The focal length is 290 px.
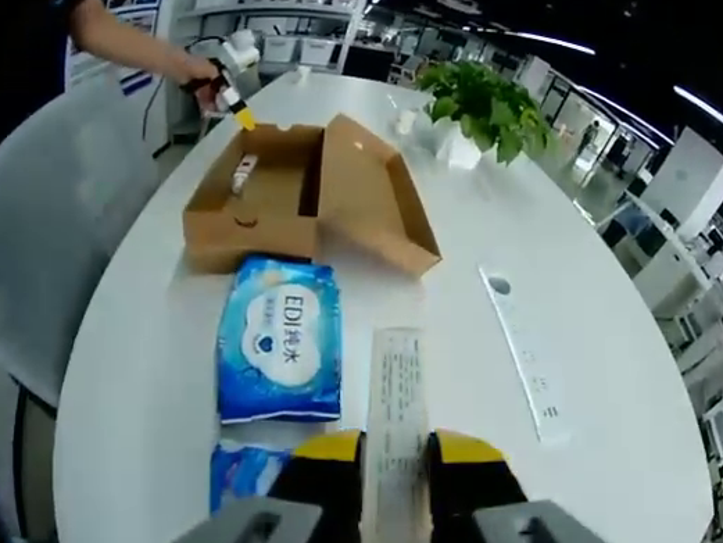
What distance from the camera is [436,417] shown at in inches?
10.33

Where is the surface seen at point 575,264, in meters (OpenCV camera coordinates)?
(0.487, -0.026, 0.543)

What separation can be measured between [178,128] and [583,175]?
6.606 meters

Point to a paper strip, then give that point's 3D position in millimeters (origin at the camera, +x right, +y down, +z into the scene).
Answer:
[396, 424], at (13, 64, 111)

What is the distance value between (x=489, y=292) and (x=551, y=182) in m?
0.878

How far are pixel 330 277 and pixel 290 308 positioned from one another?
0.197 ft

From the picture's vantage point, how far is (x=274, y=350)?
0.804 ft

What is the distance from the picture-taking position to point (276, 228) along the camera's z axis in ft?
0.968

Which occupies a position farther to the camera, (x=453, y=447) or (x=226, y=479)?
(x=226, y=479)

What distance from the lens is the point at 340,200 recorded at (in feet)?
1.195

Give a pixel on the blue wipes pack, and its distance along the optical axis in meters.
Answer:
[278, 357], 0.241 meters

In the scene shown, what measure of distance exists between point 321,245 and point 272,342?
183mm

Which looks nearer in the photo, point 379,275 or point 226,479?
point 226,479

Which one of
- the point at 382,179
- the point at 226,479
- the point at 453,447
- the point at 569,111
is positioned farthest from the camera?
the point at 569,111

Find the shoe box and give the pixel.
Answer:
[308,202]

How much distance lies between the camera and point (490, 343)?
34.1 centimetres

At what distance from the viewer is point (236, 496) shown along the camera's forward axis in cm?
13.8

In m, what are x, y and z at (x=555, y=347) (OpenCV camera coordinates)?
(0.289, 0.111, 0.356)

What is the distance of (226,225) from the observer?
28.4 centimetres

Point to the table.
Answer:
[565, 340]

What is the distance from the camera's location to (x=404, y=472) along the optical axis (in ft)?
0.311
